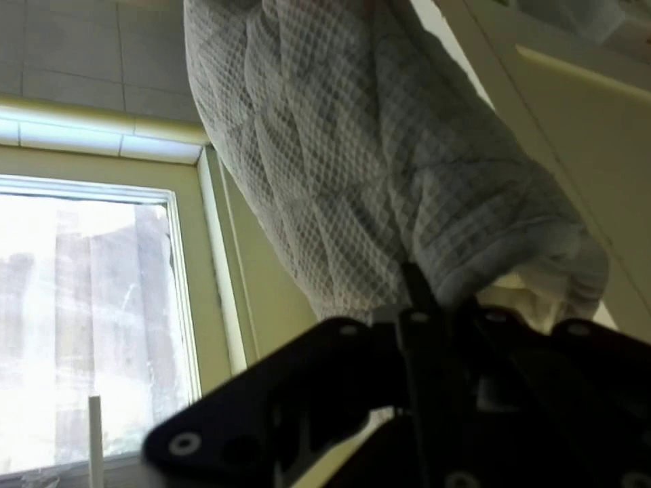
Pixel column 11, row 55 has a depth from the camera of 0.58 metres.
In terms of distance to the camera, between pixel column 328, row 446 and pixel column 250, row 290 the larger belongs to pixel column 250, row 290.
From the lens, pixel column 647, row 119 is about 0.54 metres away.
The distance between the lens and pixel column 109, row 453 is 0.49 metres.
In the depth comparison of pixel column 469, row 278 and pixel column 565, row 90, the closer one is pixel column 469, row 278.
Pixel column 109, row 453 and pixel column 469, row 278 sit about 0.47 metres from each other.
